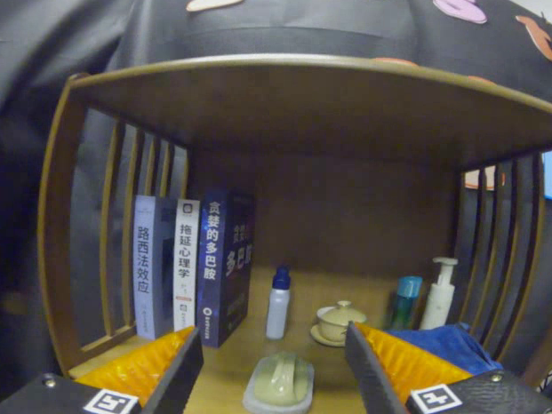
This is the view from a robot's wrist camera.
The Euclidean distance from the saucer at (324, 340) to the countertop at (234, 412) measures 22.4 centimetres.
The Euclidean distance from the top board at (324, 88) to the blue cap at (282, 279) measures 33.6 centimetres.
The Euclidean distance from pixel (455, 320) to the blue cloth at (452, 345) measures 11.5 centimetres.
